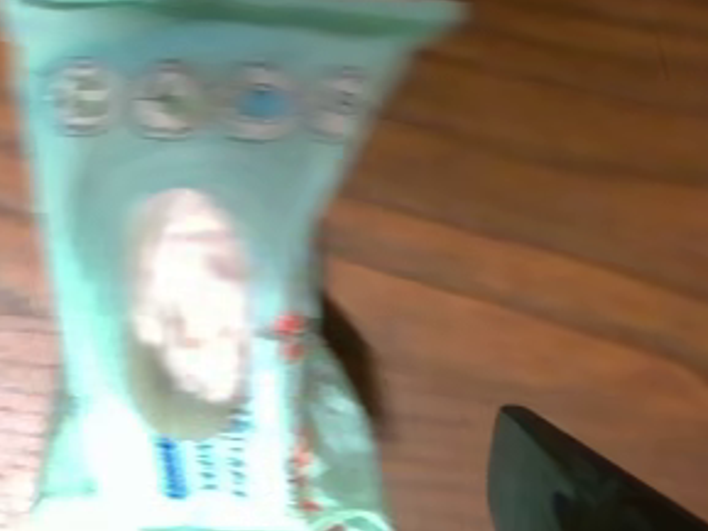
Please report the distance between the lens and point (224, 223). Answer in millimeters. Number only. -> 144
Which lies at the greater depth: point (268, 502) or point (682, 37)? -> point (682, 37)
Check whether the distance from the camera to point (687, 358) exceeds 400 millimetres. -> no
